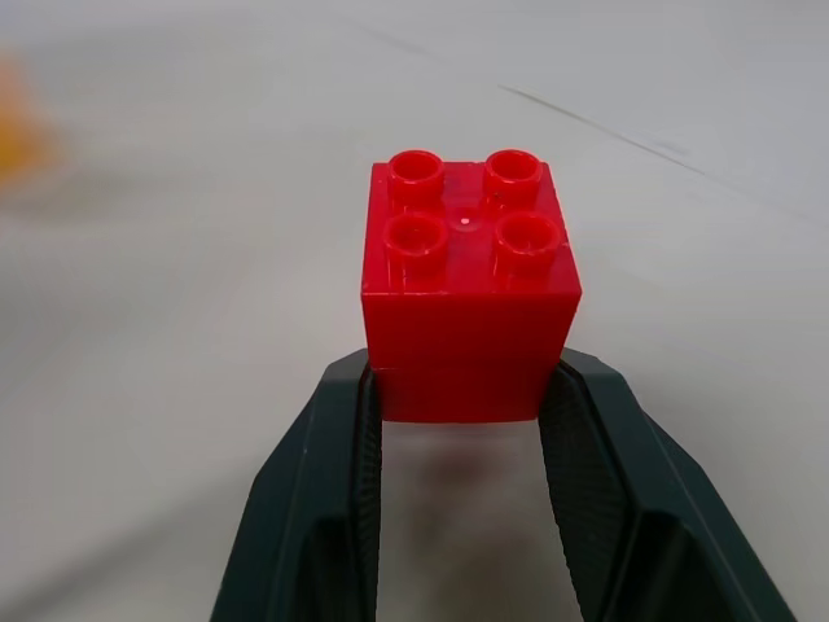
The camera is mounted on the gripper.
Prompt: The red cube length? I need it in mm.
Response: About 46 millimeters.

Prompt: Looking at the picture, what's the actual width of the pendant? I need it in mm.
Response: Can't see any pendant.

